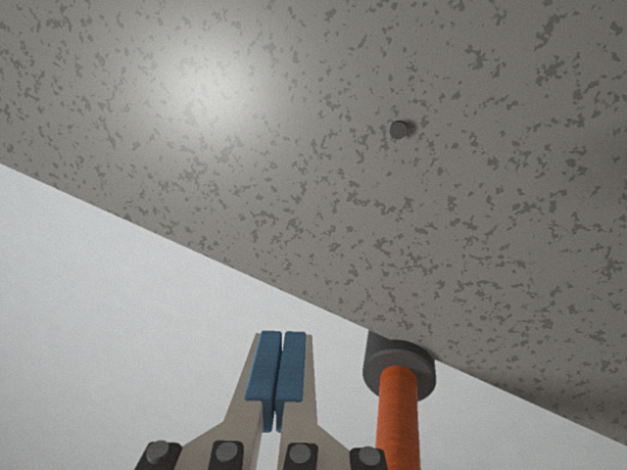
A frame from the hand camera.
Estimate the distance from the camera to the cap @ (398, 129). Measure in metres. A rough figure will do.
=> approx. 0.33 m
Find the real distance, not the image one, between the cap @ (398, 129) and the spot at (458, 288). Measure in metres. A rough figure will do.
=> approx. 0.19 m
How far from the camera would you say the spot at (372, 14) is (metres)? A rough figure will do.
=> approx. 0.31 m
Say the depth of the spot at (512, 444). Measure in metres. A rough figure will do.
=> approx. 1.33 m
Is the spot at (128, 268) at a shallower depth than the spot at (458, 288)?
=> nope
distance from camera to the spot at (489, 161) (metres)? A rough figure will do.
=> approx. 0.33 m
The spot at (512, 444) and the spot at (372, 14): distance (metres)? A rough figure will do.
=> approx. 1.57 m
